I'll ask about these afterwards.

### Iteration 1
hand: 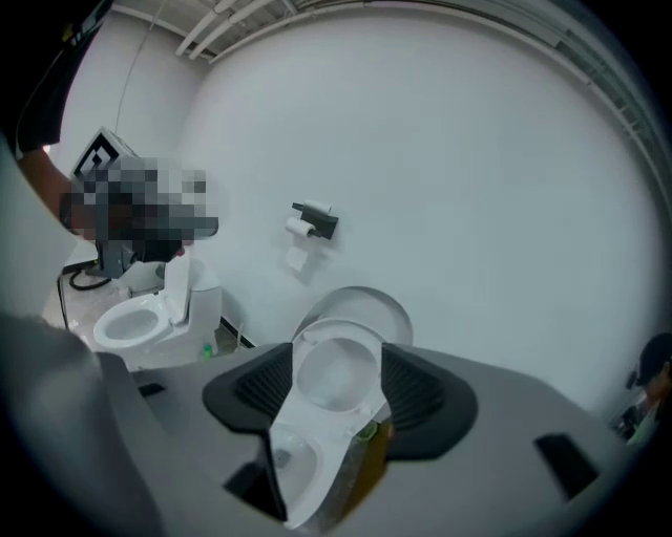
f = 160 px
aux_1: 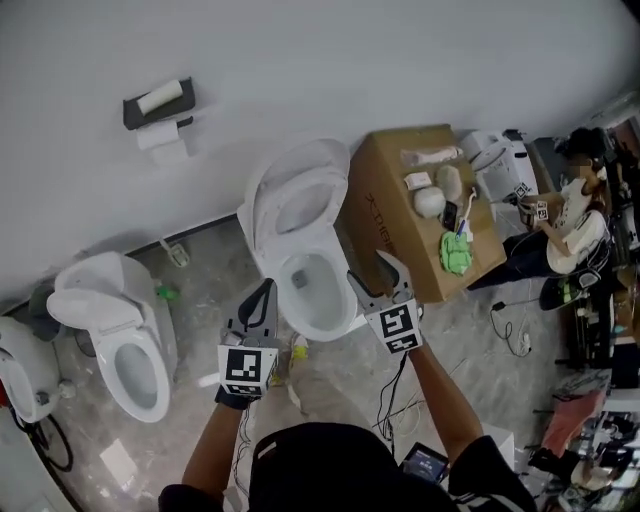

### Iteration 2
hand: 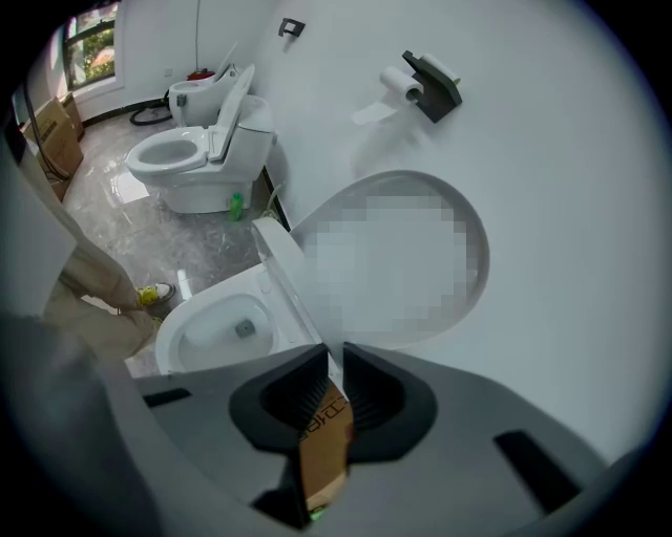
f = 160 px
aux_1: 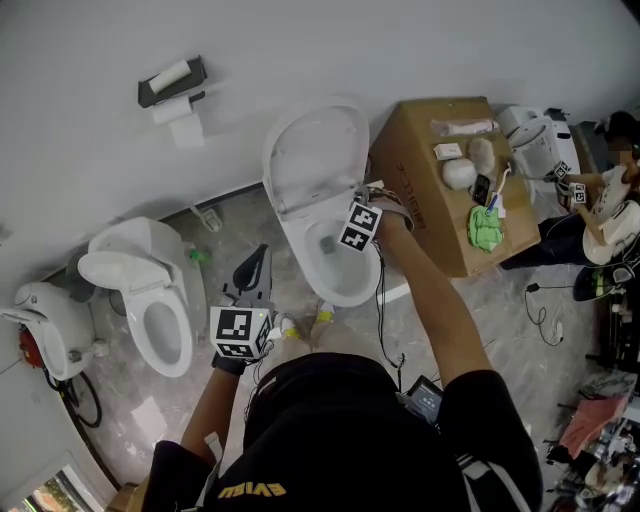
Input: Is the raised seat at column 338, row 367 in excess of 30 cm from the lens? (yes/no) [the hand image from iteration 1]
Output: Yes.
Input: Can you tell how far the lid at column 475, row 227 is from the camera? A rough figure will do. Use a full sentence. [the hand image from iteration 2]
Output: Seen from the camera, the lid at column 475, row 227 lies at a depth of 19 cm.
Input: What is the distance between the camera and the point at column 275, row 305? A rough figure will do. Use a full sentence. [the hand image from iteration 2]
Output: Relative to the camera, the point at column 275, row 305 sits at a depth of 48 cm.
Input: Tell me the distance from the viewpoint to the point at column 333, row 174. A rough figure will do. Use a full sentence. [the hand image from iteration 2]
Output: The point at column 333, row 174 appears at a camera distance of 60 cm.
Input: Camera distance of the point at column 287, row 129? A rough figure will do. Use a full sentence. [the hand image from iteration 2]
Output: The camera is separated from the point at column 287, row 129 by 73 cm.
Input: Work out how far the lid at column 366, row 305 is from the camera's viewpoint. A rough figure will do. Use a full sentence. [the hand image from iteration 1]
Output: Relative to the camera, the lid at column 366, row 305 sits at a depth of 45 cm.
